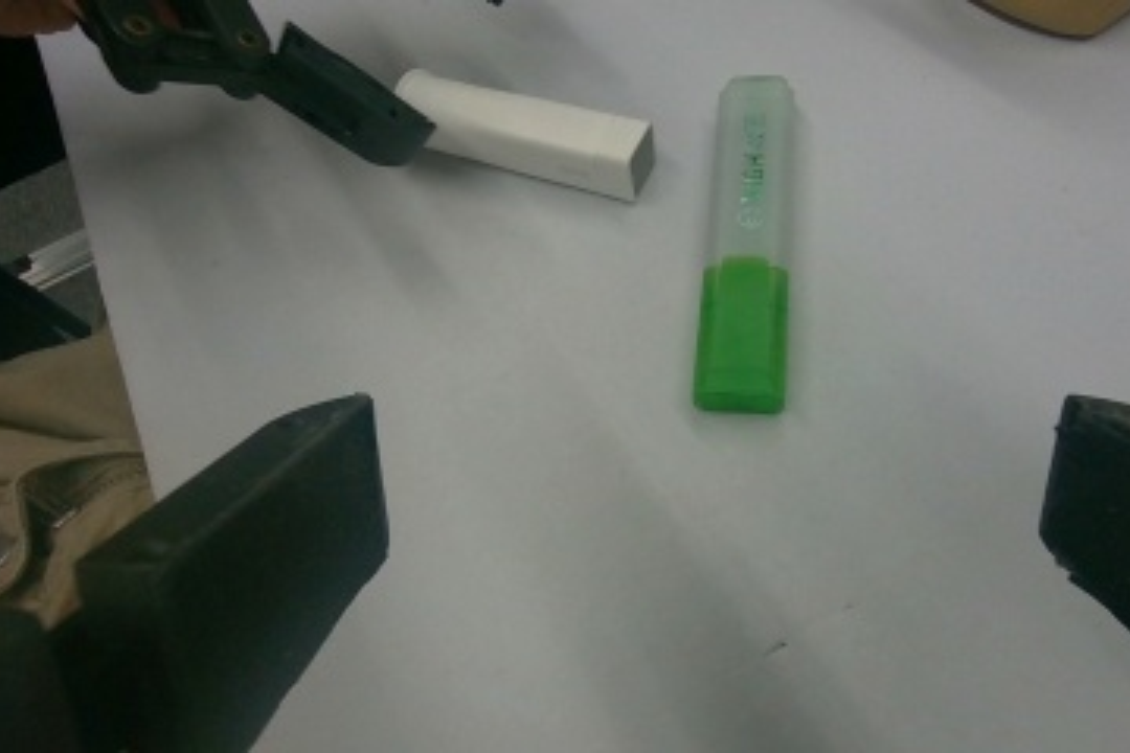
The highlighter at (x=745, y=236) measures 23 millimeters across.
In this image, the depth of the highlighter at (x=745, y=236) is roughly 194 millimeters.
